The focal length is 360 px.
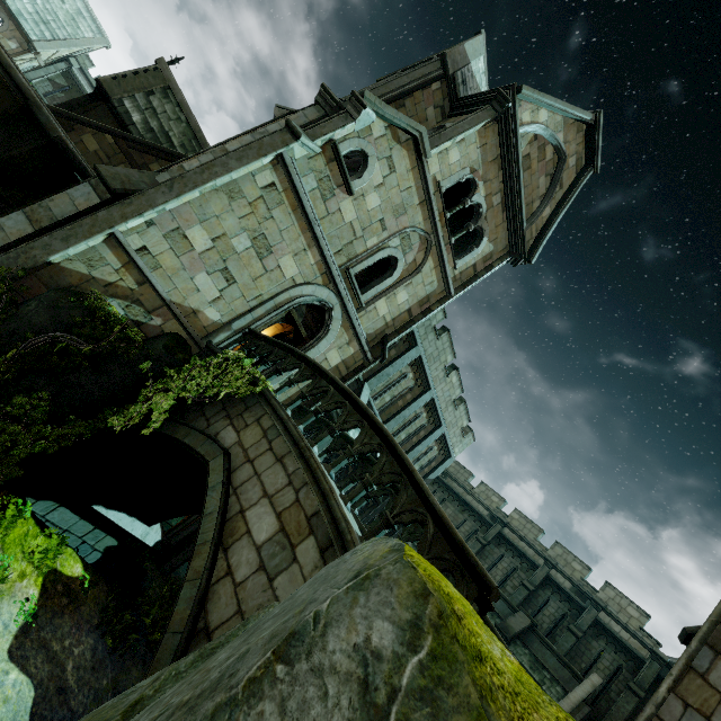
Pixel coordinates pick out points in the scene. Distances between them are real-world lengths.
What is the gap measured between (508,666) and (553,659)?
2141 cm

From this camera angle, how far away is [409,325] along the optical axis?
14.3 meters

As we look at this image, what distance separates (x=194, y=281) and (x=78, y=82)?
134 feet

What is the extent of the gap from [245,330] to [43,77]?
140 feet

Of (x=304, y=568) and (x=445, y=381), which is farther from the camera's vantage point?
(x=445, y=381)

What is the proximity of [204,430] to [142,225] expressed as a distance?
17.2 ft

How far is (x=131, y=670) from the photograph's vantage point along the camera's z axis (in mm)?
9703

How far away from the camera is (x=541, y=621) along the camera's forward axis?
794 inches

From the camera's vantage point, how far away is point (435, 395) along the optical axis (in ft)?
67.8

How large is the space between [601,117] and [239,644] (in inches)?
785

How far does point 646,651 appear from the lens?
17.8 metres

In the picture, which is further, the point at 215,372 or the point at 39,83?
the point at 39,83

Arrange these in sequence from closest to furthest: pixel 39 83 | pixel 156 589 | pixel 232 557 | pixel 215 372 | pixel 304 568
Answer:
pixel 304 568 < pixel 232 557 < pixel 215 372 < pixel 156 589 < pixel 39 83

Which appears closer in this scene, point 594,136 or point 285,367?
point 285,367

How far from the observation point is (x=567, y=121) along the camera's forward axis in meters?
14.4

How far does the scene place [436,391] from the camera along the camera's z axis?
20625mm

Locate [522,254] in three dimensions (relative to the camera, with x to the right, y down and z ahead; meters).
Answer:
(7.12, -4.69, 15.88)

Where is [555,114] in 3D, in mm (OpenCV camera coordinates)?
(7569, -9533, 13961)

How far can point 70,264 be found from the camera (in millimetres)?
8094

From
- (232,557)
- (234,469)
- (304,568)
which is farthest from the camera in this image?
(234,469)

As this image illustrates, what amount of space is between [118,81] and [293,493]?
19.3 m

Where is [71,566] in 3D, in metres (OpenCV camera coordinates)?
(-7.38, 5.25, 9.21)

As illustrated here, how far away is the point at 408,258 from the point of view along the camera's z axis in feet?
43.8
